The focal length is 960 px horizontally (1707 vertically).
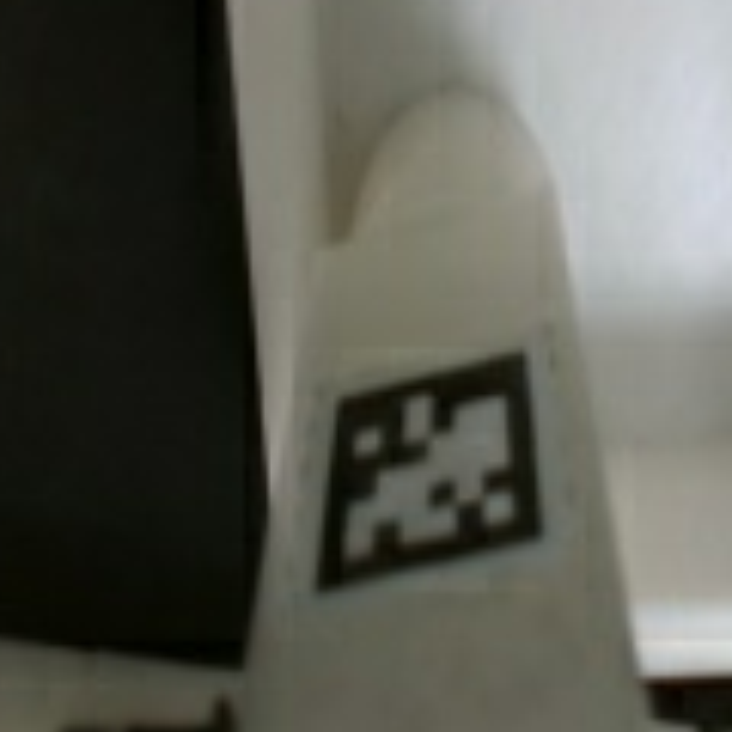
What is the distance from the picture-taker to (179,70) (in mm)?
149

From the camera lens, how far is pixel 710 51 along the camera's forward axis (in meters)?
0.138

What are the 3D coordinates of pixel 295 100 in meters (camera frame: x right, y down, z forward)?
(-0.010, -0.020, 0.130)

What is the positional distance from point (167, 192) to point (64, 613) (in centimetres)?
5.2

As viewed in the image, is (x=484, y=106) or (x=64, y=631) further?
(x=64, y=631)

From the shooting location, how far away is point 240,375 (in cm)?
16.1

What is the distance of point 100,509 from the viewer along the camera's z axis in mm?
171

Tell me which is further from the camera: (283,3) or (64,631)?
(64,631)

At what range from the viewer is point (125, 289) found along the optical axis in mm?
159

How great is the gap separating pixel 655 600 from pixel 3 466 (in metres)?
0.110

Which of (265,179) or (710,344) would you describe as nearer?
(265,179)

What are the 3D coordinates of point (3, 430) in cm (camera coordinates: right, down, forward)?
(-6.2, 0.6, 16.8)

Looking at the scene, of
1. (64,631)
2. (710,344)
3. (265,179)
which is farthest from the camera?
(64,631)

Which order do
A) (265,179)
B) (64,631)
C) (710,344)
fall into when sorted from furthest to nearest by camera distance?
(64,631), (710,344), (265,179)

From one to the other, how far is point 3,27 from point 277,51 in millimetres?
47

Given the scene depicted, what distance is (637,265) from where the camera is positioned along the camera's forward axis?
0.484 feet

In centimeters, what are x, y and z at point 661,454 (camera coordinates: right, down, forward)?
(4.8, 0.8, 15.4)

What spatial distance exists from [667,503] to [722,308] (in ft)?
0.063

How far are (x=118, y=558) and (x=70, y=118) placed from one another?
4.6 centimetres

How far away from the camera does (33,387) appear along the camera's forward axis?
16.6 cm

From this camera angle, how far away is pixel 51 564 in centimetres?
17.4

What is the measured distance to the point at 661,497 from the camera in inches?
5.97

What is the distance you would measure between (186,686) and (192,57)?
2.53 inches
